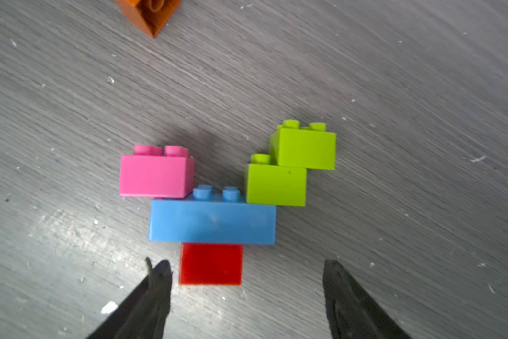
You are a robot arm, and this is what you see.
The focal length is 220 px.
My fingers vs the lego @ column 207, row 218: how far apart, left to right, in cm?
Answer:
left by 2.6
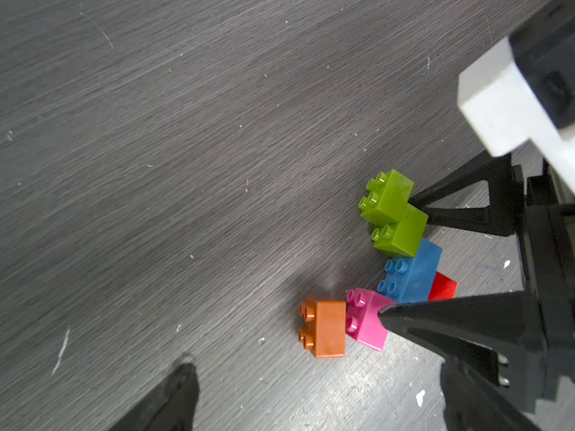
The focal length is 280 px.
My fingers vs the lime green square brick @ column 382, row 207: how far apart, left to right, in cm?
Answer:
right by 4.6
